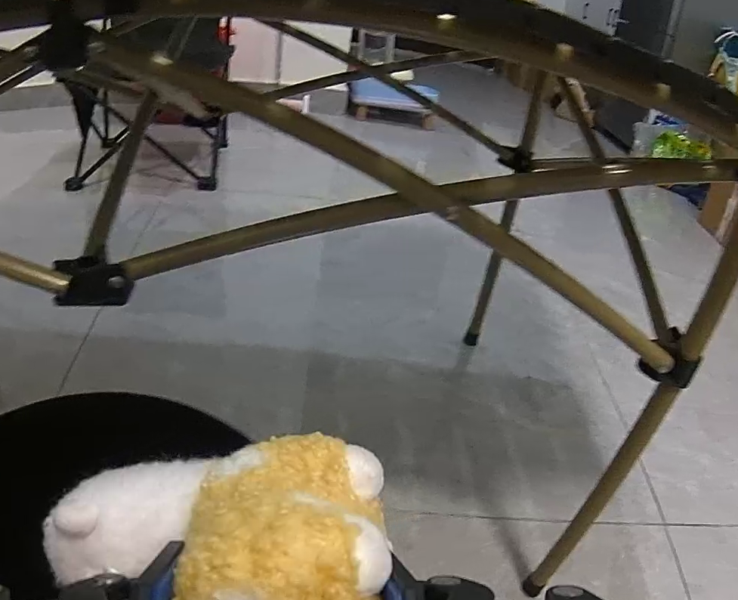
proximity winner point (563, 210) vs point (516, 279)	Point (516, 279)
dist point (645, 139) to point (496, 90)	1.2 m
farthest of point (529, 437) and point (496, 90)	Point (496, 90)
straight-line distance point (529, 437) to point (315, 125)	0.6 m
nearer to lens (point (265, 51) / point (645, 139))	Point (265, 51)
depth of point (315, 125)	0.3 m
Euclidean point (516, 279)–point (265, 51)	1.2 m
